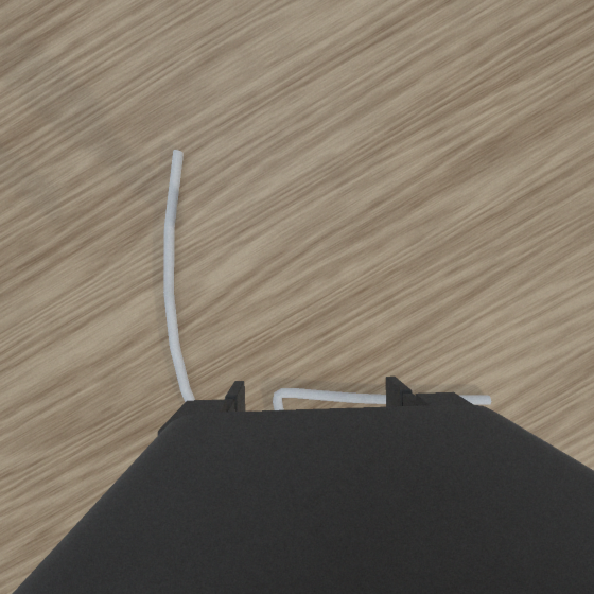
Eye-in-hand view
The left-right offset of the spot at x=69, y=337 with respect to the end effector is 17.6 cm to the left.
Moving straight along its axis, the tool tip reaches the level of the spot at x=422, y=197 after 7.3 cm.
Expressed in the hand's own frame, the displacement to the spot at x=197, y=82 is 7.9 cm to the left, 20.4 cm up and 7.7 cm forward.
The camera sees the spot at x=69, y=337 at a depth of 22.0 cm.
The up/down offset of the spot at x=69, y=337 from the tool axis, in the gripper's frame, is 1.8 cm up.
